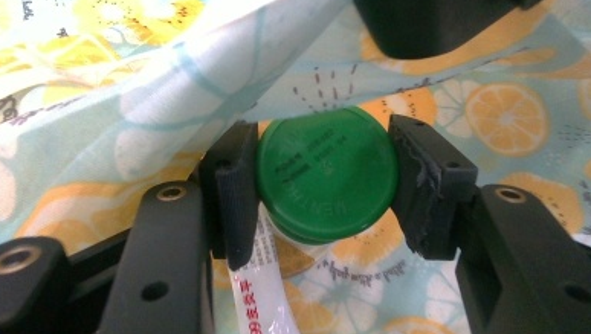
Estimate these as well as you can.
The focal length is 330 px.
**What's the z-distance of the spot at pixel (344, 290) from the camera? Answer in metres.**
About 0.158 m from the camera.

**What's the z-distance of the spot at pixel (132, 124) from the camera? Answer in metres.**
About 0.071 m from the camera.

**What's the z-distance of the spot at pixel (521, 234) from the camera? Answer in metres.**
About 0.061 m from the camera.

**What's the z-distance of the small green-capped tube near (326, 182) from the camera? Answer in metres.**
About 0.084 m from the camera.

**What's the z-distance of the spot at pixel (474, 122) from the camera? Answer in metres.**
About 0.195 m from the camera.

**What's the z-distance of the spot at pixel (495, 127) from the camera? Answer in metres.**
About 0.193 m from the camera.

